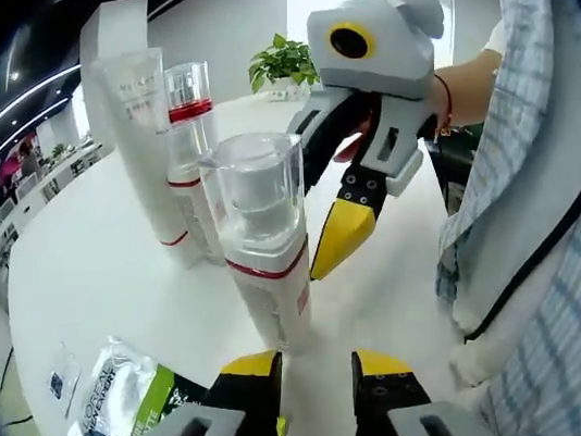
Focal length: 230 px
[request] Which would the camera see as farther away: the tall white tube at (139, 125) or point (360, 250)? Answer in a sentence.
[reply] Between the tall white tube at (139, 125) and point (360, 250), the greater distance from the camera belongs to point (360, 250).
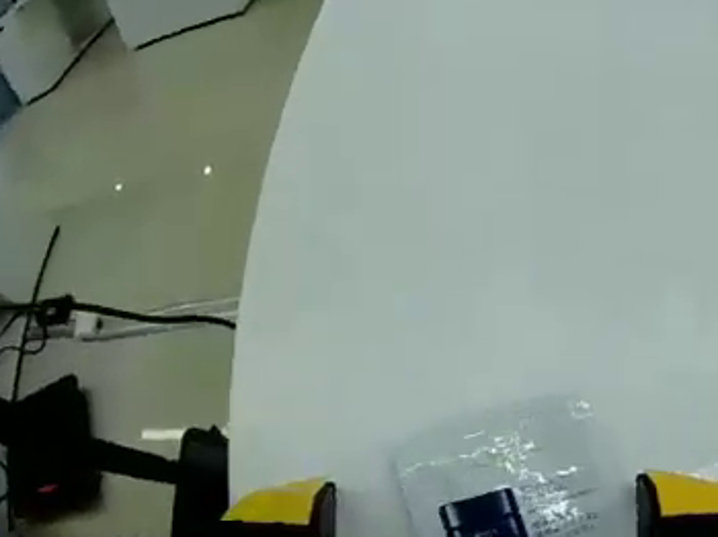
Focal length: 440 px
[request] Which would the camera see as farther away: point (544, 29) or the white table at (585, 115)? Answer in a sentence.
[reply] Between point (544, 29) and the white table at (585, 115), the greater distance from the camera belongs to point (544, 29).
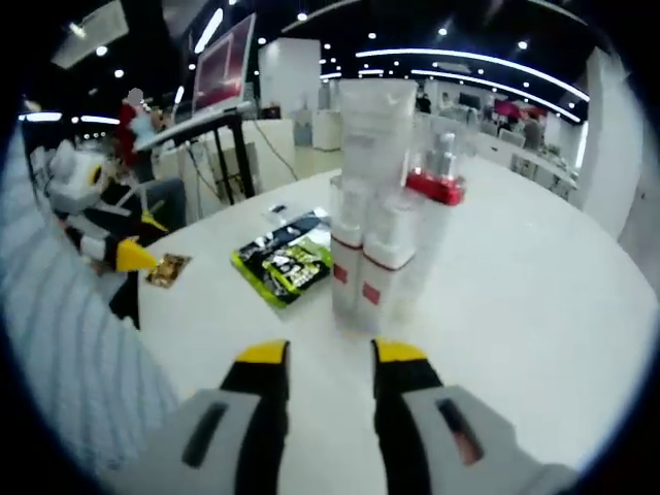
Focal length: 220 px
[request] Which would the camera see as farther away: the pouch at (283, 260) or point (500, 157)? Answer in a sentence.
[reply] Between the pouch at (283, 260) and point (500, 157), the greater distance from the camera belongs to point (500, 157).
